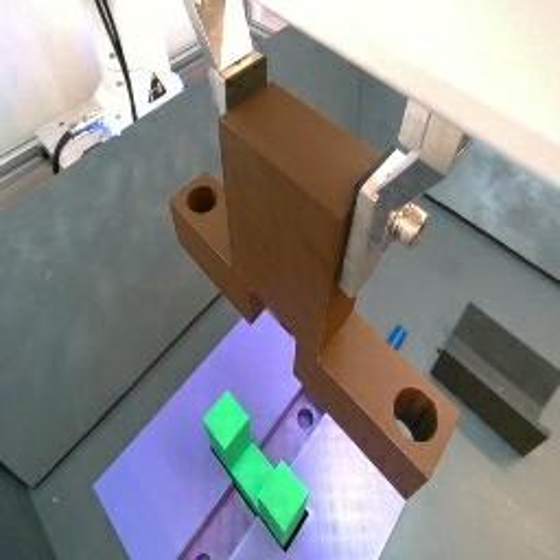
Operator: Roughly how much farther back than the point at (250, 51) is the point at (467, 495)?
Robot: 22.5 centimetres.
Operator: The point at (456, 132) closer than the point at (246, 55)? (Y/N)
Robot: Y.
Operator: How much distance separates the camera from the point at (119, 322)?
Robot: 42.1 centimetres.
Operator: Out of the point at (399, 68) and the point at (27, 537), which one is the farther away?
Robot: The point at (27, 537).
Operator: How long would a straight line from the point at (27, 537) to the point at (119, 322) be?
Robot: 18.2 centimetres.
